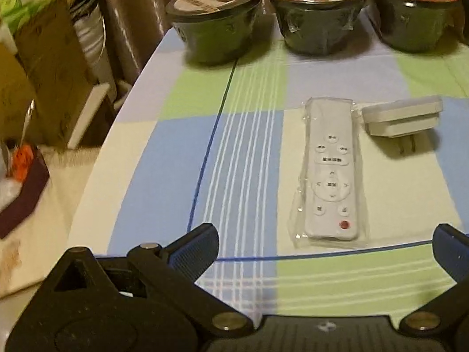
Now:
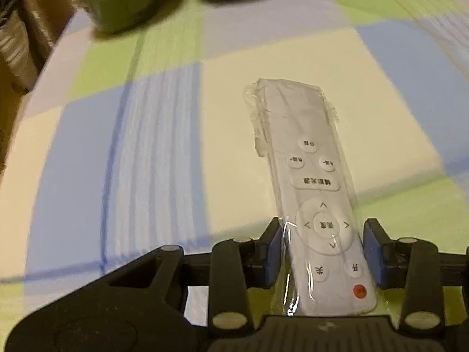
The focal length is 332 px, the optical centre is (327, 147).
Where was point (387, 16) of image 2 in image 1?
[444, 92]
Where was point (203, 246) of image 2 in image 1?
[269, 259]
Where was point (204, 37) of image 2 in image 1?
[287, 88]
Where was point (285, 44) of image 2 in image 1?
[354, 107]
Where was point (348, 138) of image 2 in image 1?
[392, 197]
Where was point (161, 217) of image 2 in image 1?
[239, 231]
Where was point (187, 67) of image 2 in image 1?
[270, 112]
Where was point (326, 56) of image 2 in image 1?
hidden
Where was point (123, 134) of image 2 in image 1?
[212, 159]
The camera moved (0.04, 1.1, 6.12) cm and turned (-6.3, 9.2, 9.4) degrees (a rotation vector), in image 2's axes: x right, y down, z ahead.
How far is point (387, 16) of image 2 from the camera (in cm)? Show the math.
In image 1: (444, 92)
Lens distortion: too large to triangulate
Estimated depth ≈ 31.5 cm
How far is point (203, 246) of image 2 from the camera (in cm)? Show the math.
In image 1: (269, 259)
Lens distortion: too large to triangulate
Estimated depth ≈ 16.3 cm
